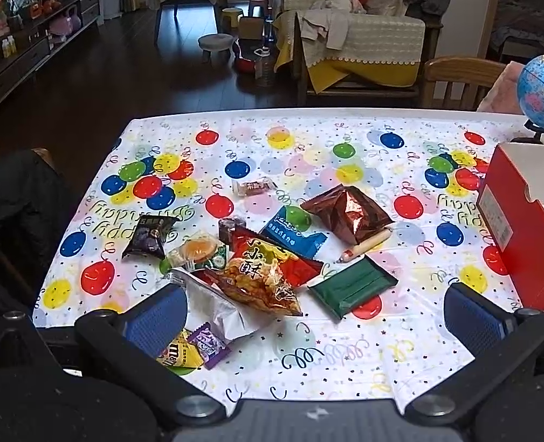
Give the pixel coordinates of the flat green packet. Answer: (351, 287)
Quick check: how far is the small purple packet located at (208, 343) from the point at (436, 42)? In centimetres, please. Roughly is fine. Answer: ~222 cm.
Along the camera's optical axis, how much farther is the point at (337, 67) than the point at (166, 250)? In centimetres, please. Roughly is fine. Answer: ~163 cm.
